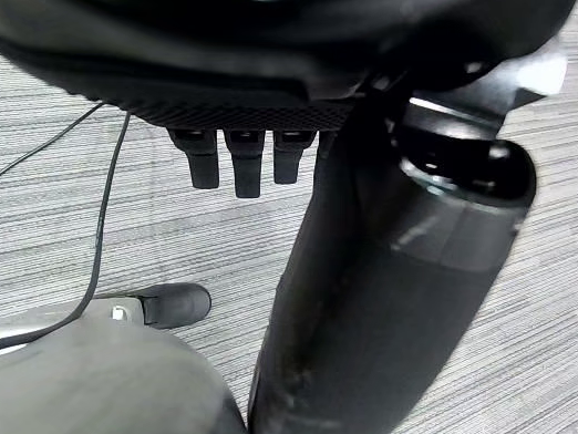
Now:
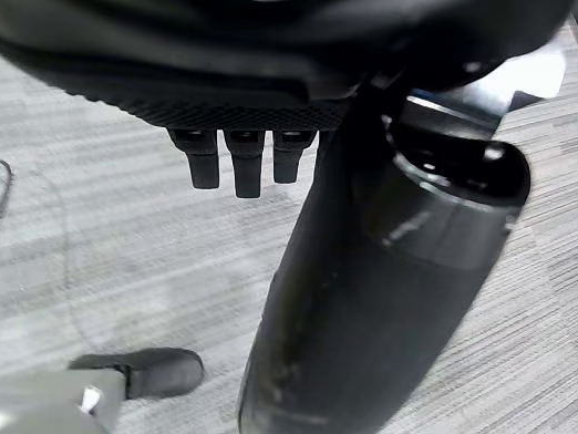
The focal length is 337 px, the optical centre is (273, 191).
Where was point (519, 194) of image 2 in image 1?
on the gripper
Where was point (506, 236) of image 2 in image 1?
on the gripper
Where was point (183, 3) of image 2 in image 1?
on the gripper
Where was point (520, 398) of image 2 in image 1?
[569, 387]
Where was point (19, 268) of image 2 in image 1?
[157, 245]
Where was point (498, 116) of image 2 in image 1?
on the gripper
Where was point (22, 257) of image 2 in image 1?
[160, 235]
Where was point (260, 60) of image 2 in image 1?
on the gripper
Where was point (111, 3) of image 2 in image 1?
on the gripper
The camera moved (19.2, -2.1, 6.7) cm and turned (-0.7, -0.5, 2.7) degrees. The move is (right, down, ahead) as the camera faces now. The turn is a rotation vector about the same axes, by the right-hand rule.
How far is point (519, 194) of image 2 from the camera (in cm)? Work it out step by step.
Match in image 1: it moves with the camera, so can't triangulate
Depth ≈ 5.5 cm
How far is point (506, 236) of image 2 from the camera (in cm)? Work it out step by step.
Match in image 1: it moves with the camera, so can't triangulate
Depth ≈ 5.6 cm
